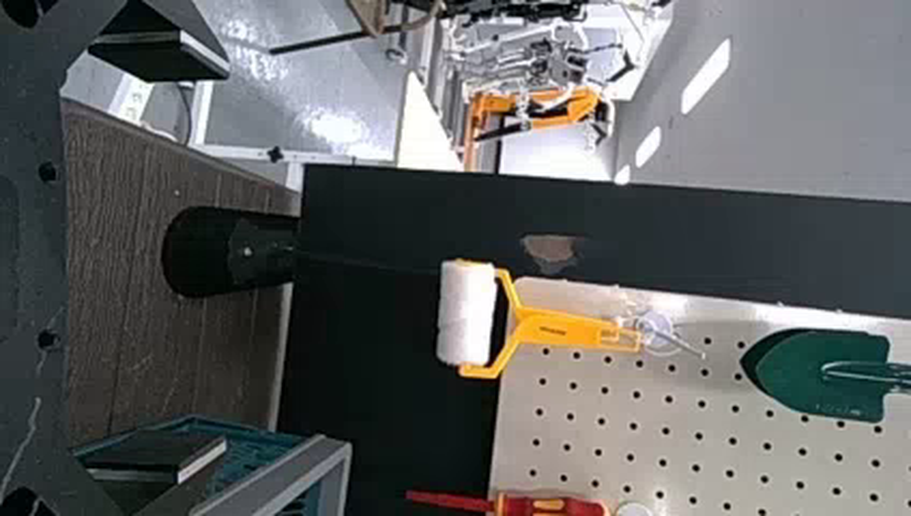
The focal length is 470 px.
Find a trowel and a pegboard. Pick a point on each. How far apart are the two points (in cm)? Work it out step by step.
Trowel: pixel (815, 377), depth ≈ 32.7 cm
Pegboard: pixel (602, 413), depth ≈ 43.8 cm
Gap across the image ≈ 13.3 cm
Depth gap = 43.8 − 32.7 = 11.1 cm
Straight-line distance = √(gap across the image² + depth gap²) = √(13.3² + 11.1²) = 17.3 cm
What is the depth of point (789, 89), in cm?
262.8
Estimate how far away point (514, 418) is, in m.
0.450
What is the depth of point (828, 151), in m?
2.285
